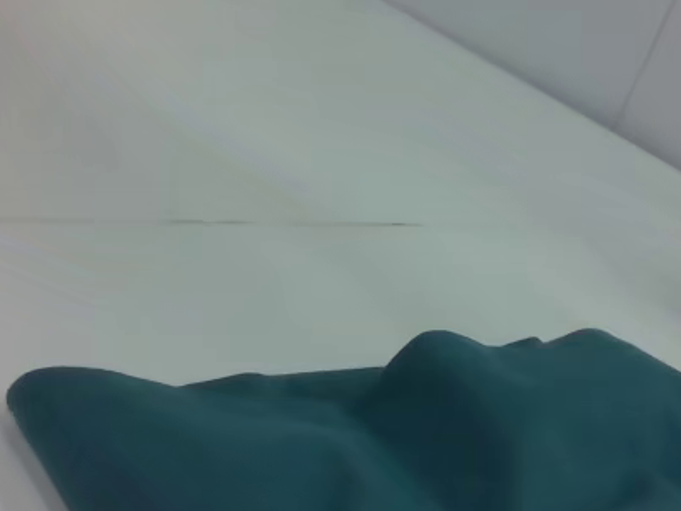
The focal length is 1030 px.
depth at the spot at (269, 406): 34 centimeters
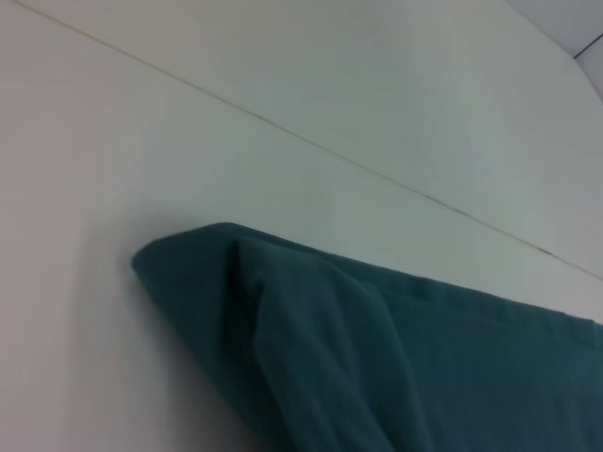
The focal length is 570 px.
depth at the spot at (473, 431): 29 centimeters
